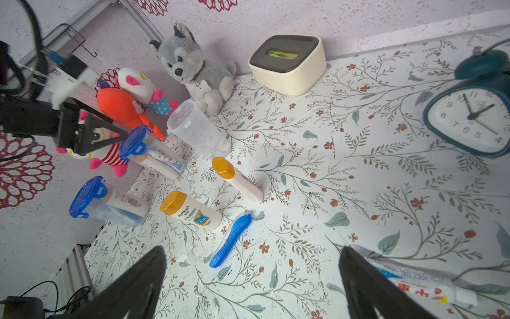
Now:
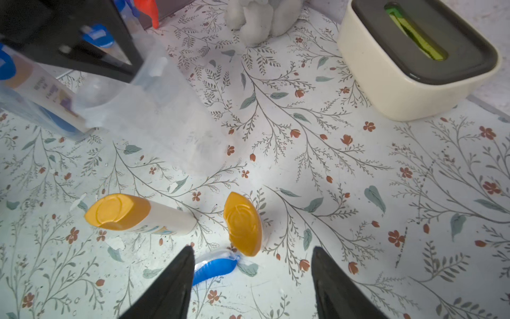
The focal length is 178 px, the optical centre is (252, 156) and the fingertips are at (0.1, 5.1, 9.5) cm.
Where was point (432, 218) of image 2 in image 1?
[342, 122]
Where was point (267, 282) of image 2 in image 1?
[271, 215]
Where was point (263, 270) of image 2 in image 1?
[267, 211]
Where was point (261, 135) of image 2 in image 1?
[239, 149]
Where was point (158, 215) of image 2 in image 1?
[191, 200]
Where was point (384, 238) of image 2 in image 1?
[323, 150]
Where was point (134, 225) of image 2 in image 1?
[180, 207]
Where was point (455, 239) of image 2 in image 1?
[358, 123]
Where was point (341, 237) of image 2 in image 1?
[301, 165]
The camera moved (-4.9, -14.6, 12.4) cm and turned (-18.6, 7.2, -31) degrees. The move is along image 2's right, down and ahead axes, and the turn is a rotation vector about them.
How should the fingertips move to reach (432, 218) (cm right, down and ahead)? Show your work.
Same point in image 1: (342, 122)
Lens distortion: small, but non-square pixels can throw off triangulation
Estimated depth ~ 21.1 cm
Right of the camera ~ 21.4 cm
Down from the camera ~ 6.9 cm
Offset = (right, down, depth) - fingertips = (21.4, 6.9, 21.1) - (0.1, 5.1, 9.5) = (21.3, 1.8, 11.6) cm
Is that point where the fingertips would close? no
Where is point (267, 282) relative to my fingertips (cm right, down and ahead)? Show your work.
Same point in image 1: (271, 215)
Lens distortion: small
With the camera's turn undone = (271, 215) rotated by (18.6, -7.2, 31) degrees = (233, 153)
Disparity in y = 153 - 282 = -129 px
Pixels from centre = 153 - 156 = -3 px
Depth = (focal length * move down - pixels from centre * move ahead) / disparity = (178 * (-14.6) - (-3) * 12.4) / (-129) = (-2598.8 - (-37.2)) / (-129) = -2561.6 / (-129) = 19.9 cm
Right of the camera ~ 1.6 cm
Down from the camera ~ 13.2 cm
Offset = (right, down, depth) - fingertips = (1.6, 13.2, 19.9) - (0.1, 5.1, 9.5) = (1.5, 8.1, 10.4) cm
Is that point where the fingertips would close? no
